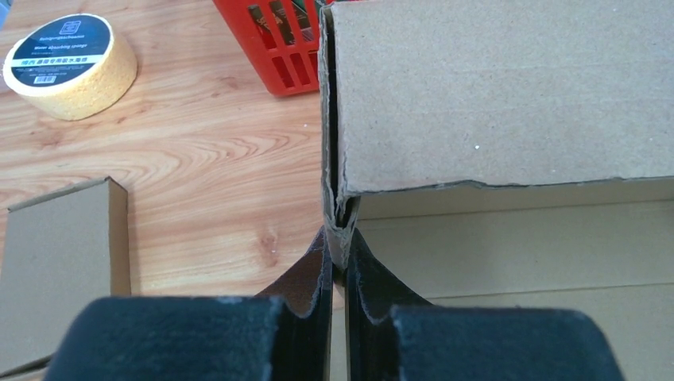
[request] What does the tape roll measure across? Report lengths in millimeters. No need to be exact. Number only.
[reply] 101
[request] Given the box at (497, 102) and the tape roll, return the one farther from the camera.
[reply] tape roll
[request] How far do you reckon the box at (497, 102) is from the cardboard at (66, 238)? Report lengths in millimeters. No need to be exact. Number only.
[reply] 306
